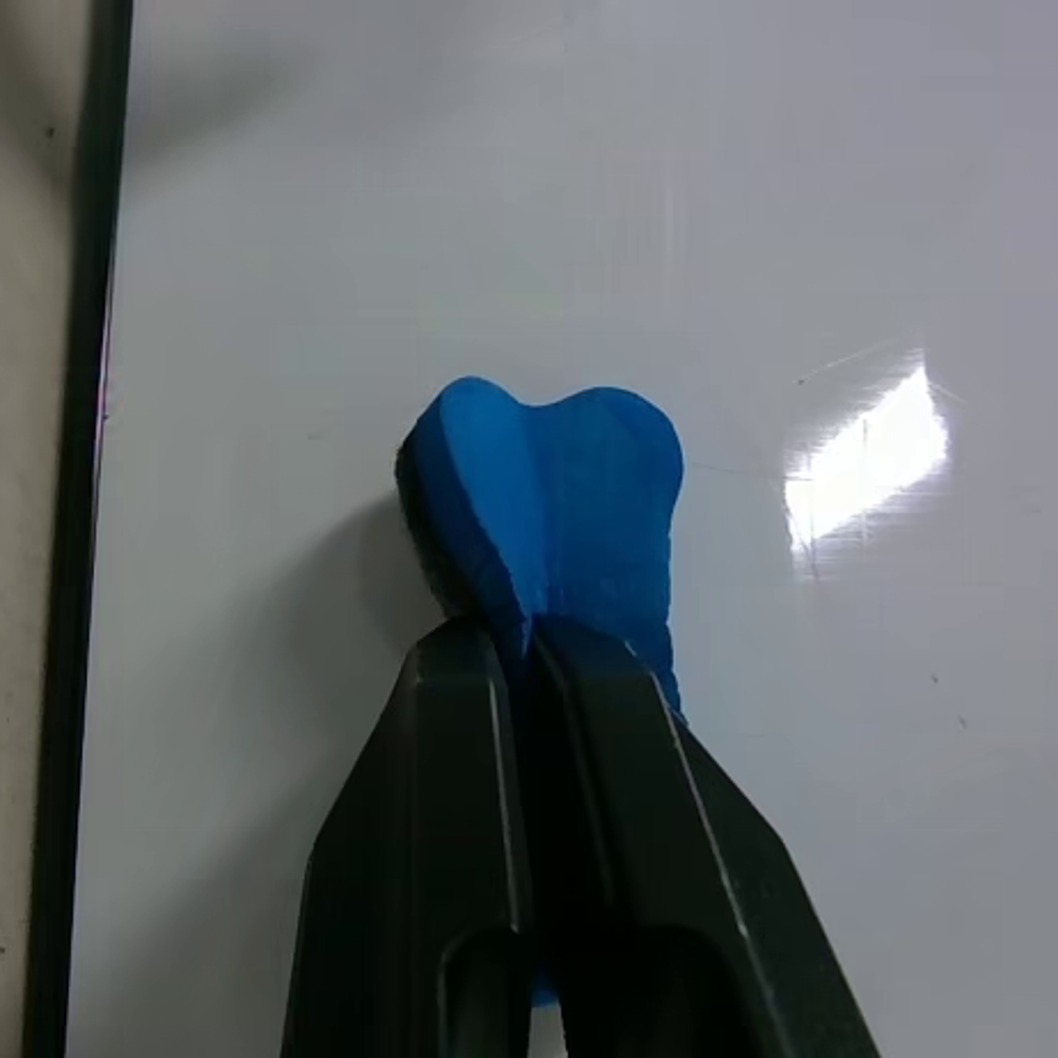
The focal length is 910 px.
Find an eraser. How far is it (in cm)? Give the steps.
Pixel: (550, 493)
Edges: (416, 540), (670, 545)
Span in the image = sqrt((670 - 416)^2 + (545 - 540)^2) = 254 px
Physical span: about 3.0 cm
Distance from the camera = focal length * physical span / span in the image = 910 * 3.0 / 254 = 10.7 cm
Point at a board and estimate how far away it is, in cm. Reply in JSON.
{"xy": [830, 275], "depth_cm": 13.8}
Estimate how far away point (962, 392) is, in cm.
13.2
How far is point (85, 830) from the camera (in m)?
0.103
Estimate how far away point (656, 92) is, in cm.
14.9
